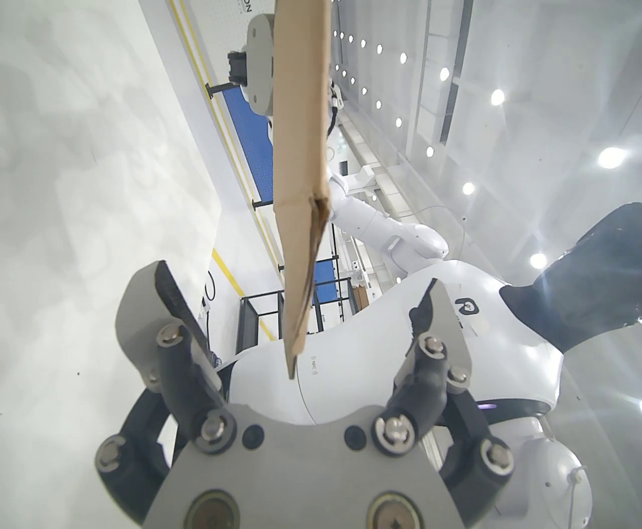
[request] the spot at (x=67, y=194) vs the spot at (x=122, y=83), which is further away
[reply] The spot at (x=122, y=83)
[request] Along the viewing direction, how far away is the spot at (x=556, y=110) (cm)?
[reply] About 254 cm
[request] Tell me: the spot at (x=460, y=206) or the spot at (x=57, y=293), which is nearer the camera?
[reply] The spot at (x=57, y=293)
